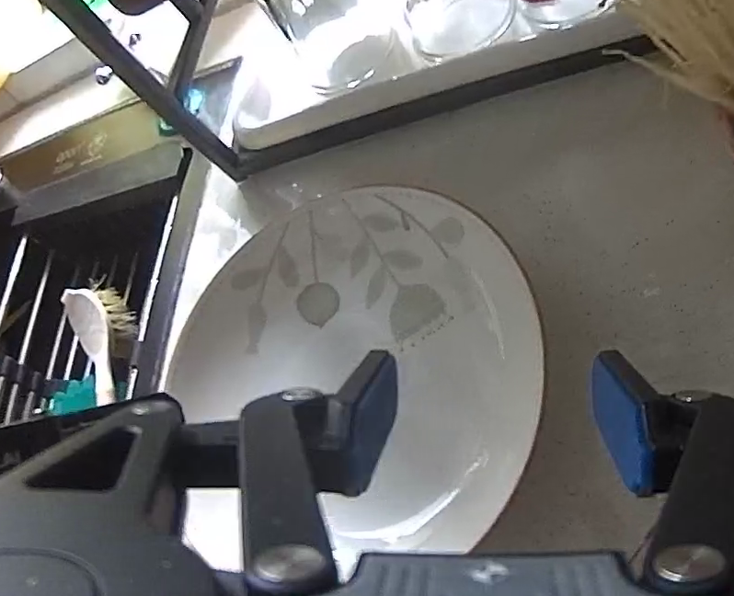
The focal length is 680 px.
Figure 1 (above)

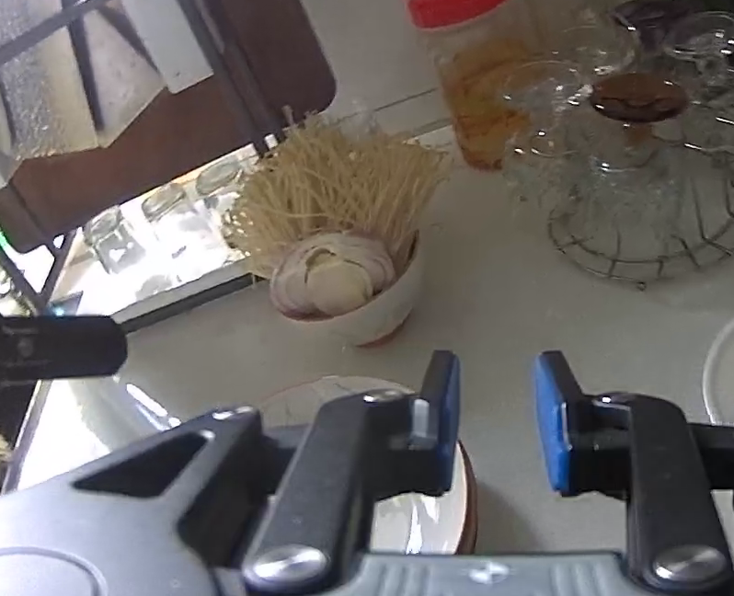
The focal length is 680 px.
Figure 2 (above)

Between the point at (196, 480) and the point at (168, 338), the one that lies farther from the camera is the point at (168, 338).
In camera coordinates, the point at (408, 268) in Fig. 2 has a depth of 453 mm.
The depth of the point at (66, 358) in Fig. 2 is 188 mm.
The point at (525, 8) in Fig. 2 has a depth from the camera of 540 mm.
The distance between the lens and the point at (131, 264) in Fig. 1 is 551 mm.
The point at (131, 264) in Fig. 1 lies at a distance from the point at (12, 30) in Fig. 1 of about 321 mm.
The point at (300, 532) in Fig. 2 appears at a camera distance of 67 mm.
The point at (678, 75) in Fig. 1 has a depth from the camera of 207 mm.
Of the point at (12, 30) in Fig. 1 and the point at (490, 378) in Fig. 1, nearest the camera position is the point at (490, 378) in Fig. 1.
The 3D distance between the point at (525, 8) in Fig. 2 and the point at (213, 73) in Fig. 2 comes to 271 mm.
